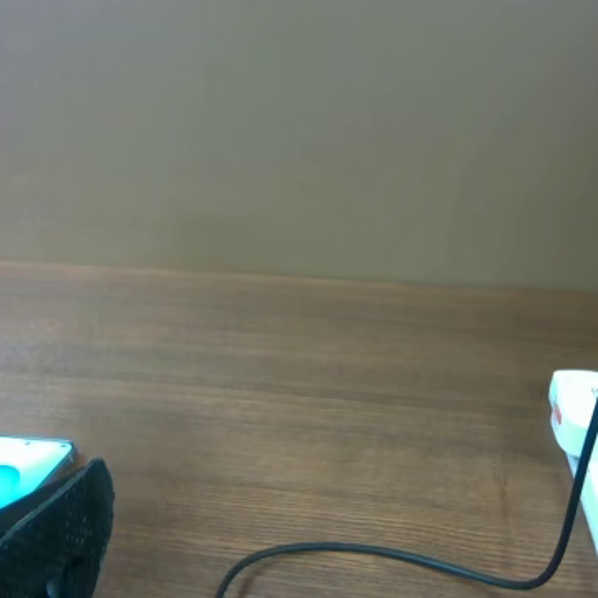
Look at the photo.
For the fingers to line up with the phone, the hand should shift 23.5 centimetres to the left.
